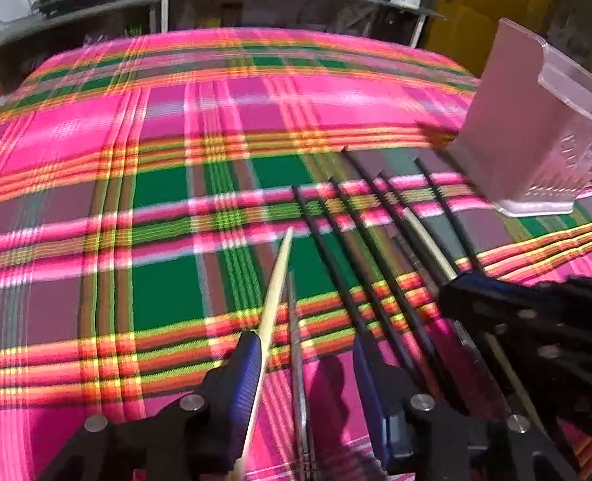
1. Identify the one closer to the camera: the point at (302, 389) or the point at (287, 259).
The point at (302, 389).
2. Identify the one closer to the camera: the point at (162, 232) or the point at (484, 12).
The point at (162, 232).
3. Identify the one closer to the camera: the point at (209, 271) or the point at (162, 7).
The point at (209, 271).
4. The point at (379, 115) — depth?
289 mm.
